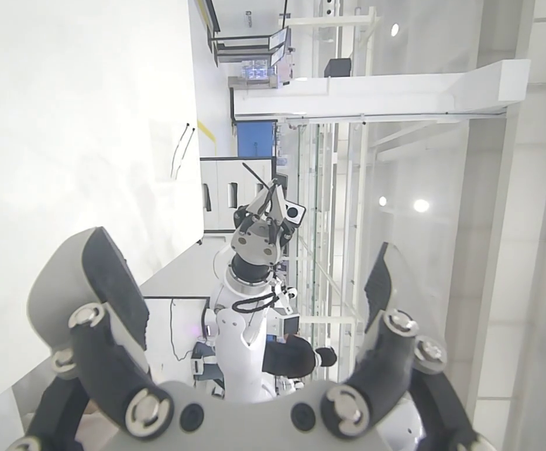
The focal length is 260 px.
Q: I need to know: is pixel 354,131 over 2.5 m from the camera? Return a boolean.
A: true
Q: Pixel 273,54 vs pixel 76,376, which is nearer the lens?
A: pixel 76,376
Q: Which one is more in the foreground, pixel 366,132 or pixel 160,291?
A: pixel 160,291
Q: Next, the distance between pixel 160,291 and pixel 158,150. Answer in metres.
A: about 1.06 m
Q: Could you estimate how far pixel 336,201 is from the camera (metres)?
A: about 4.54 m
